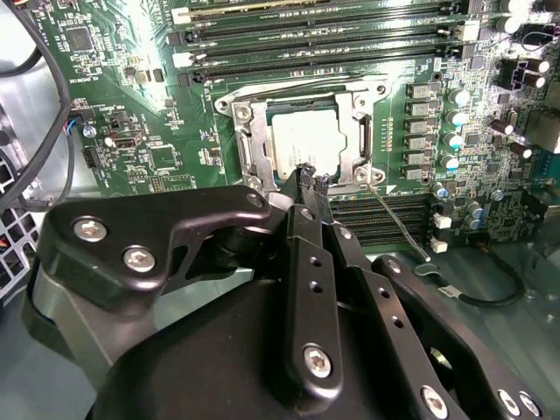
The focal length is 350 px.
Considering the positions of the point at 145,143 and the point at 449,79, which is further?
the point at 145,143

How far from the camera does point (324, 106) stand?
0.20 meters

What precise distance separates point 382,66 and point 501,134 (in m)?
0.09

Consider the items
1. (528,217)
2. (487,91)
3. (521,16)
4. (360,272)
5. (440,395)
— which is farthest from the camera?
(528,217)

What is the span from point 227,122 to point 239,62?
0.121 ft

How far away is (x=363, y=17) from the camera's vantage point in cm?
18.2

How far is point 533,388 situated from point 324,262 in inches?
5.73

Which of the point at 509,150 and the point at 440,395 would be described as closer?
the point at 440,395

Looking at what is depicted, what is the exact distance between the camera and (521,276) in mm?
219

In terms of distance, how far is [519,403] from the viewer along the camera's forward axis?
0.08 meters

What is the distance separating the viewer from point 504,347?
18.5cm

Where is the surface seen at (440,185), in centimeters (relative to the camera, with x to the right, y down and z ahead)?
(10.8, -1.5, 22.9)

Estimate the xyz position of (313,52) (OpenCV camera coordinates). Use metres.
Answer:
(0.019, -0.086, 0.191)

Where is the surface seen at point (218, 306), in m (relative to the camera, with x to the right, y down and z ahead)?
(-0.014, 0.022, 0.078)

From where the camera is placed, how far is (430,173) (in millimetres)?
228

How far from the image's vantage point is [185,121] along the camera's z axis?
21.4 centimetres

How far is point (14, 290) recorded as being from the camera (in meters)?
0.26

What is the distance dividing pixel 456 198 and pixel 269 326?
8.02 inches

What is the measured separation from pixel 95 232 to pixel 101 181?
182 millimetres

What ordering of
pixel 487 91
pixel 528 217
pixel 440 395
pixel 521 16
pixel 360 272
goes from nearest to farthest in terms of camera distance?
pixel 440 395
pixel 360 272
pixel 521 16
pixel 487 91
pixel 528 217

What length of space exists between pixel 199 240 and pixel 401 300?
65mm

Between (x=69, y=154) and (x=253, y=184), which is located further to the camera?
(x=253, y=184)

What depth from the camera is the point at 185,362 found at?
0.203 ft
